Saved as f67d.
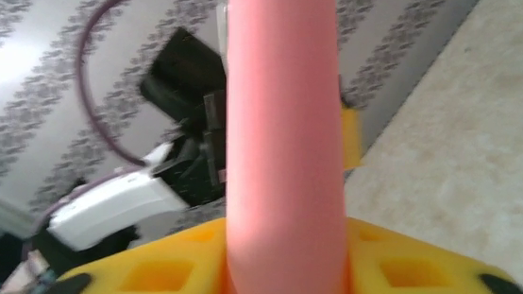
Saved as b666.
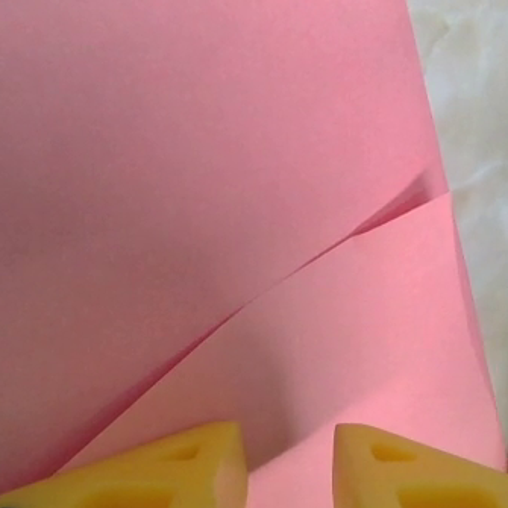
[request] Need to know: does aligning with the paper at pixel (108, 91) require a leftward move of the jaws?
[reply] yes
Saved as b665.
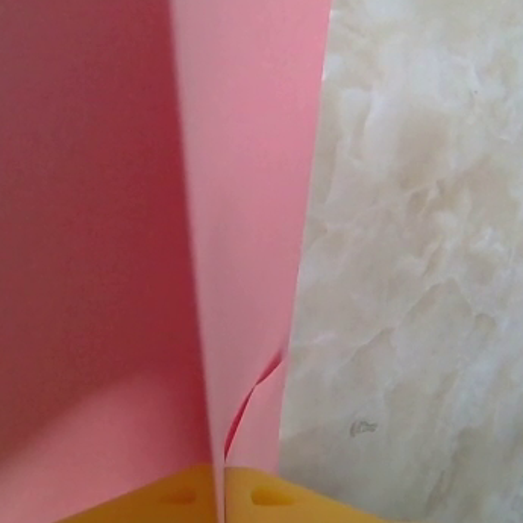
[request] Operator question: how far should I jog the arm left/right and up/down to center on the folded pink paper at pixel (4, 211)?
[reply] left by 0.032m, up by 0.042m
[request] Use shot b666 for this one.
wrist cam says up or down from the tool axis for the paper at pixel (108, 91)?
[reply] up
